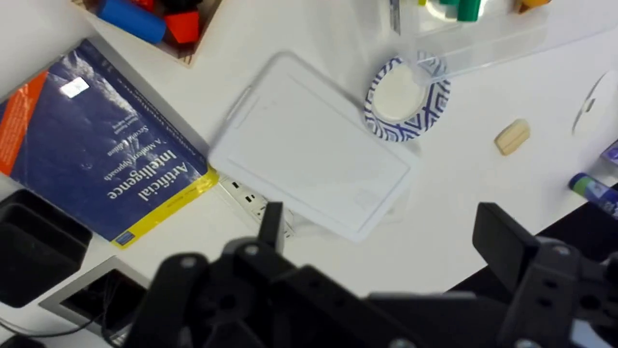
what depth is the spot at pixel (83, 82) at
Roughly 0.422 m.
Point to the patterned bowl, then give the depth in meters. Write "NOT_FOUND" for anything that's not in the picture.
(400, 98), 0.604 m
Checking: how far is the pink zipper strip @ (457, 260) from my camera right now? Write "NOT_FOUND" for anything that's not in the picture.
NOT_FOUND
